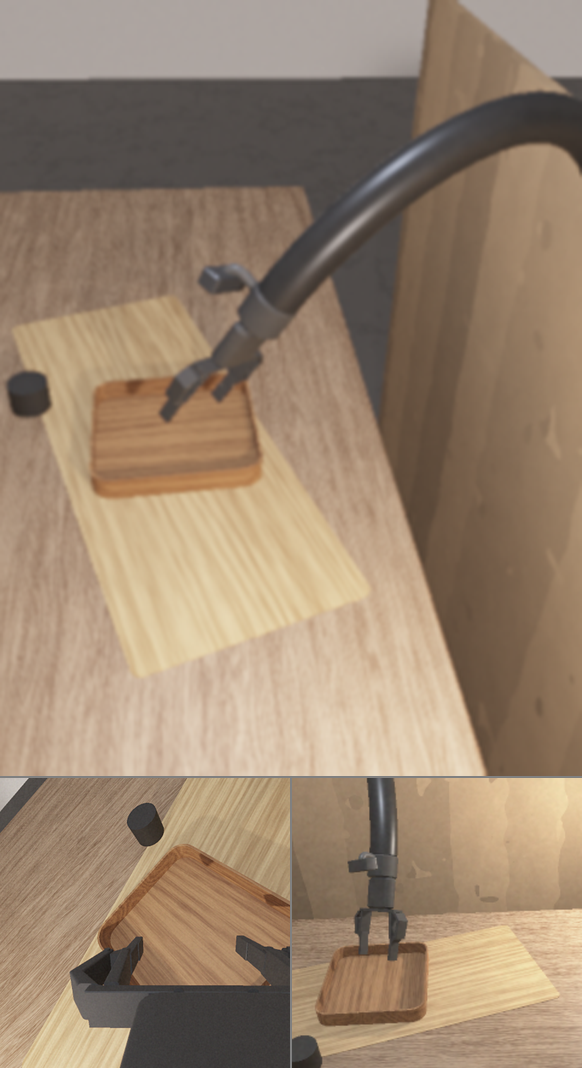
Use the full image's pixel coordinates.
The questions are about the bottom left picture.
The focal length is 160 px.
In the actual world, the tray at (202, 922) is how far from the cylinder at (145, 825)? No need to be exact. Use a full sentence.
The estimated distance from the cylinder at (145, 825) to the tray at (202, 922) is 19 centimeters.
In the actual world, the spot at pixel (25, 1001) is how far from the spot at pixel (50, 975)? No need to be exact. Use a full sentence.
The estimated distance from the spot at pixel (50, 975) to the spot at pixel (25, 1001) is 8 centimeters.
In the actual world, the spot at pixel (225, 784) is how far from the spot at pixel (236, 961)? No need to be exact. Use a full sentence.
The estimated distance from the spot at pixel (236, 961) to the spot at pixel (225, 784) is 30 centimeters.
In the actual world, the spot at pixel (49, 867) is how far from the spot at pixel (168, 830)? No need to be exact. Use a full sentence.
The estimated distance from the spot at pixel (168, 830) to the spot at pixel (49, 867) is 32 centimeters.
Report the depth value at the tray at (202, 922). No need to be exact. Use a full sentence.
The tray at (202, 922) appears at a camera distance of 22 centimeters.
Find the depth of the spot at pixel (236, 961). No need to be exact. Use a full sentence.
As far as I can tell, the spot at pixel (236, 961) is 19 centimeters from the camera.
distance camera the cylinder at (145, 825)
No need to be exact. Use a full sentence.
Looking through the camera, the cylinder at (145, 825) is about 27 centimeters away.
